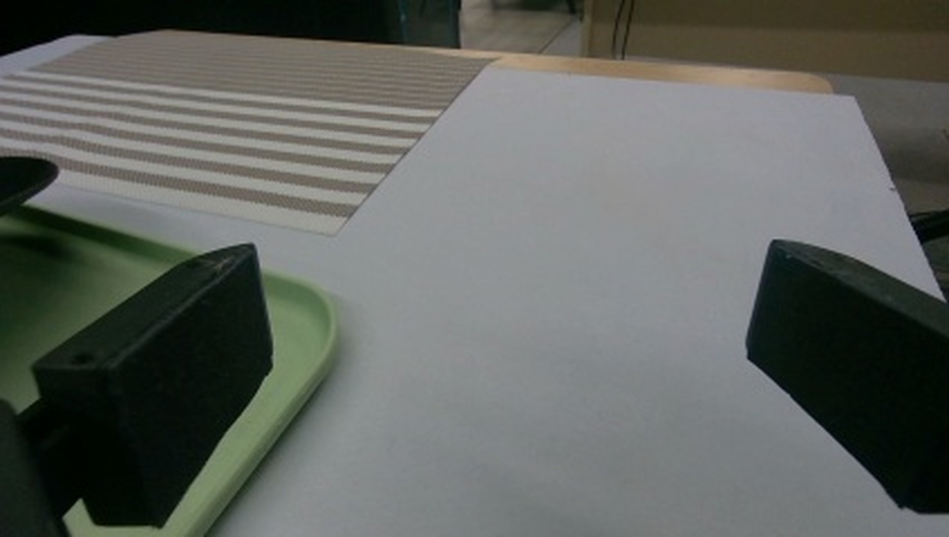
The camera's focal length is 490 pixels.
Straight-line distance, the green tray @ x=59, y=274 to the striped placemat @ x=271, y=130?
My estimate is 6.3 inches.
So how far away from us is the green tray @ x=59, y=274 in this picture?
9.1 inches.
